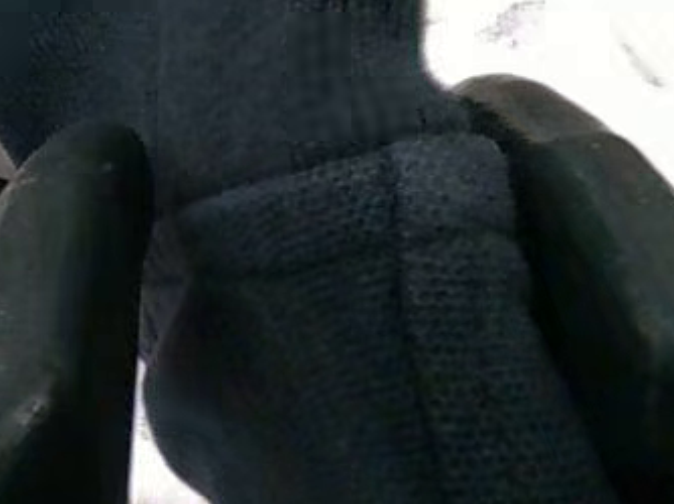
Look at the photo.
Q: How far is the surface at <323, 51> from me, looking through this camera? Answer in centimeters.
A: 7.8 cm.
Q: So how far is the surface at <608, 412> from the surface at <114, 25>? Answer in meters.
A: 0.085 m.
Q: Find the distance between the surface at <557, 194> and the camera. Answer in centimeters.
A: 7.3 cm.
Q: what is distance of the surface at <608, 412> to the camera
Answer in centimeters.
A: 6.6 cm.
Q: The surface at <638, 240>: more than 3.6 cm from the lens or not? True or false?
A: True.
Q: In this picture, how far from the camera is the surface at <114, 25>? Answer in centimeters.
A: 11.5 cm.
